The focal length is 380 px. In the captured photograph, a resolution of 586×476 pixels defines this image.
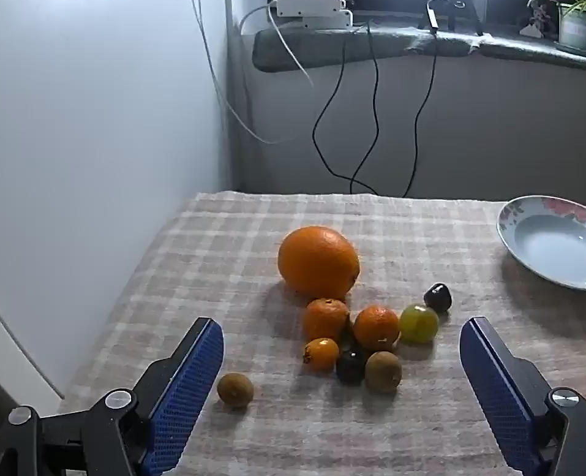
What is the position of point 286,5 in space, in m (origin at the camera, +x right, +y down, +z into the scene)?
(-0.026, -0.445, 0.627)

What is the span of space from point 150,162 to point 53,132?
0.180 metres

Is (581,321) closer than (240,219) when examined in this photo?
Yes

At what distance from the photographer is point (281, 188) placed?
819mm

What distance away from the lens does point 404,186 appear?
77.0cm

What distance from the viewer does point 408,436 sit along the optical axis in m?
0.228

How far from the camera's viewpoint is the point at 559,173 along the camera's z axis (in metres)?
0.687

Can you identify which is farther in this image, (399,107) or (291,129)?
(291,129)

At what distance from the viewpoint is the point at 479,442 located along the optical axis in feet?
0.693

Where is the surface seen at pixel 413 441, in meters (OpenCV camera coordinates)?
(0.078, 0.142, 0.224)

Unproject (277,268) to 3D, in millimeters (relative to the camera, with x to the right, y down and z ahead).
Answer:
(-17, 31, 391)

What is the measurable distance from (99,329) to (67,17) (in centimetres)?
30.4

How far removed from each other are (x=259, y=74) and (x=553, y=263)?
0.607 metres

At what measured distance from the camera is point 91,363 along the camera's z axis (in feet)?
0.973

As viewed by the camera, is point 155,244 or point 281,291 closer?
point 281,291

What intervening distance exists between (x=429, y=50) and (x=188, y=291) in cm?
58.2

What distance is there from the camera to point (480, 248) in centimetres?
39.0

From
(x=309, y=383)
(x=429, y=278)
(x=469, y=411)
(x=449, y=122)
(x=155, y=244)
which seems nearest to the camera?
(x=469, y=411)

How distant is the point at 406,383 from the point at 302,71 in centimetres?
58.8

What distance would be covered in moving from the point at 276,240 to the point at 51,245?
0.804 feet

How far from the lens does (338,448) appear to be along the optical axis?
8.95 inches

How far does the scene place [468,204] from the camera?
463 millimetres

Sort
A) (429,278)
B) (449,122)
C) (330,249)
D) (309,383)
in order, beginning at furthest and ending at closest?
(449,122) > (429,278) > (330,249) > (309,383)
